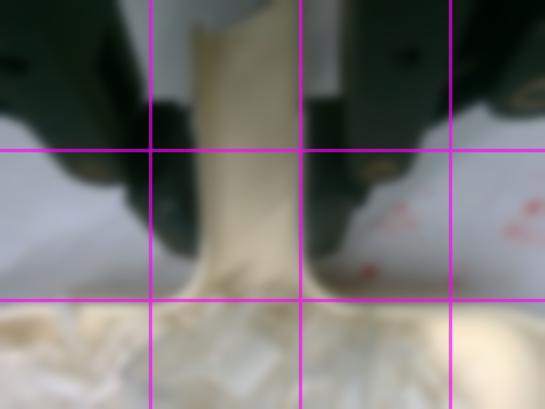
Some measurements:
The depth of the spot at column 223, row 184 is 0.10 metres.
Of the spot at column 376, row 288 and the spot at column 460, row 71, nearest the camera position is the spot at column 460, row 71.
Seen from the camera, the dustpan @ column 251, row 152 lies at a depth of 0.09 metres.
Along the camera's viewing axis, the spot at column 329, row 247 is 0.08 metres out.
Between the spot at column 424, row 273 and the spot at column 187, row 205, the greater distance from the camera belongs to the spot at column 424, row 273.
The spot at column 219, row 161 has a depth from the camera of 0.09 metres.
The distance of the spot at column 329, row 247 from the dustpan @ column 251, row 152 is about 0.03 metres.
